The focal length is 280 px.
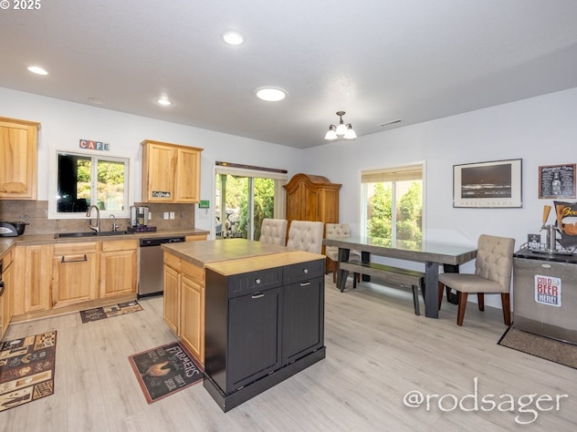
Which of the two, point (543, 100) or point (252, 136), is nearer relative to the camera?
point (543, 100)

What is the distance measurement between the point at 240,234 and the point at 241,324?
3949 mm

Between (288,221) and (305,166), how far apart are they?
1.42 m

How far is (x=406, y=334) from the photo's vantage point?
9.62 ft

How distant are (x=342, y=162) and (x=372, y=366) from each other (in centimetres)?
417

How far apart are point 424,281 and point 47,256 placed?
450cm

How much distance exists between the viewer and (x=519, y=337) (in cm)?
283

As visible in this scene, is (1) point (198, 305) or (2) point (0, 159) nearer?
(1) point (198, 305)

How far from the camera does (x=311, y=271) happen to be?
2286 mm

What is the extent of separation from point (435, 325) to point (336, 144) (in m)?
3.93

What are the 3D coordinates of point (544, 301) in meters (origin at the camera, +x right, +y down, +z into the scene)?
(2.58, 0.86, 2.78)

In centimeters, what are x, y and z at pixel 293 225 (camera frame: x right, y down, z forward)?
(7, 13, 372)

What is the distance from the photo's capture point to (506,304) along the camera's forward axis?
3165 mm

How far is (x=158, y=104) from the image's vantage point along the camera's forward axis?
12.4 feet

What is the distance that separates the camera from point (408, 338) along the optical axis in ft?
9.28

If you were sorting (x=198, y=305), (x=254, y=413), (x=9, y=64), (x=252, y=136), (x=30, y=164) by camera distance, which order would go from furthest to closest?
1. (x=252, y=136)
2. (x=30, y=164)
3. (x=9, y=64)
4. (x=198, y=305)
5. (x=254, y=413)

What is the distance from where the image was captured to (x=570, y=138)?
10.5ft

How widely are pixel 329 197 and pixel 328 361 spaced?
3615 millimetres

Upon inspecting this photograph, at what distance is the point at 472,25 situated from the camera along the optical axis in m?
2.06

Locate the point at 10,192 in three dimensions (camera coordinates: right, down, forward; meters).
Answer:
(-3.21, -0.27, 3.21)

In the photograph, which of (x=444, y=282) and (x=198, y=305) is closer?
(x=198, y=305)

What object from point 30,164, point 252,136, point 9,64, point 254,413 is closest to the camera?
point 254,413

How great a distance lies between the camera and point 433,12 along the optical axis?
193 centimetres
